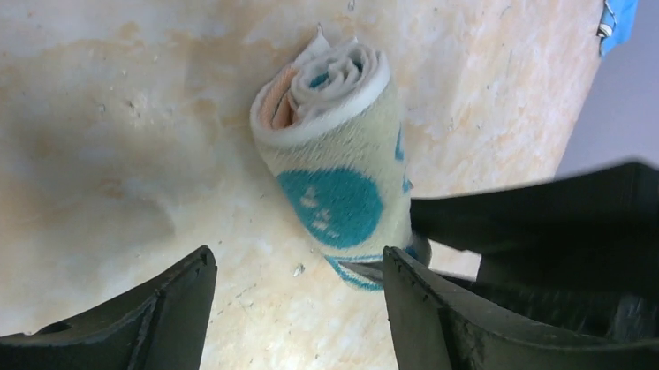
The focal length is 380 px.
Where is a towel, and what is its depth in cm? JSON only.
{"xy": [326, 111], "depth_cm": 13.1}
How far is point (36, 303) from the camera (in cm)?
12.9
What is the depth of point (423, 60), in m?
0.240
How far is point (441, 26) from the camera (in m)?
0.242
